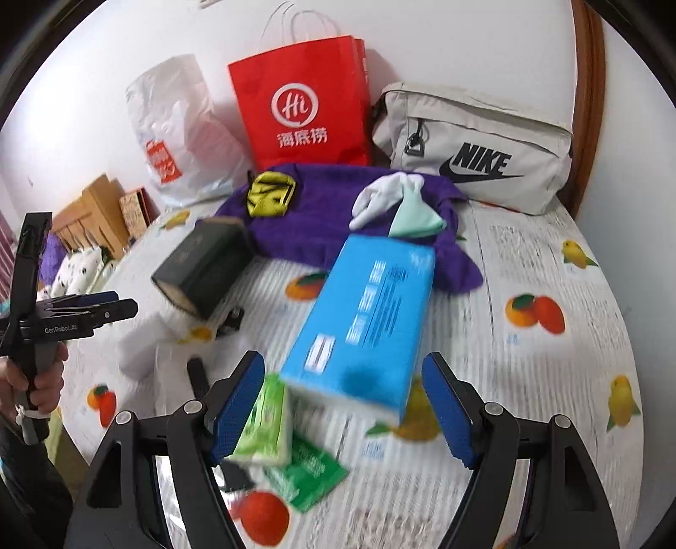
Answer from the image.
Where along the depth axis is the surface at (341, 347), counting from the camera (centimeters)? Around 17.6 cm.
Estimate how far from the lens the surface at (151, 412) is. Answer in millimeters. Estimated at 200 mm.
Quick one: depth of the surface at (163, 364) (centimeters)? 20.3 cm, roughly.
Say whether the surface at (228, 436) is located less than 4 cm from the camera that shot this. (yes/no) No.
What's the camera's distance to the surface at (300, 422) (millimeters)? The depth is 196 mm.
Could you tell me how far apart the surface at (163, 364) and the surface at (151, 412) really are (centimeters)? roughly 6.8 cm
